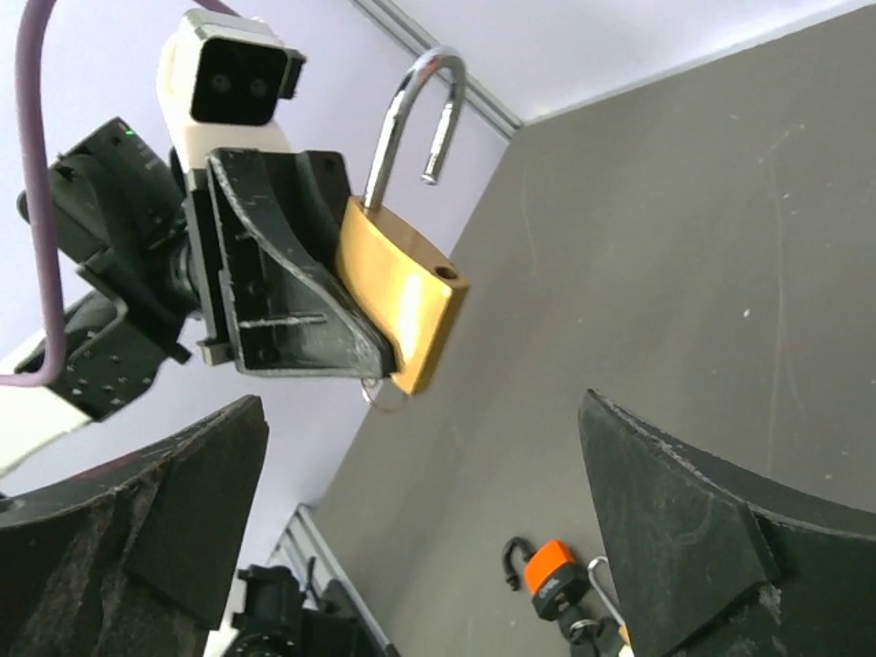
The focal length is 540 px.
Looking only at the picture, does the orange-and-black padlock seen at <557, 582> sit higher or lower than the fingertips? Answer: lower
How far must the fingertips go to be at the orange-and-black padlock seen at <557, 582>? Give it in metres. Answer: 0.308
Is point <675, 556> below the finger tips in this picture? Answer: yes
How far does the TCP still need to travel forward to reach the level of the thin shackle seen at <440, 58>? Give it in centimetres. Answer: 11.4
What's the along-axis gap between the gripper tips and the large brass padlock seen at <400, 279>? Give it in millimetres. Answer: 54
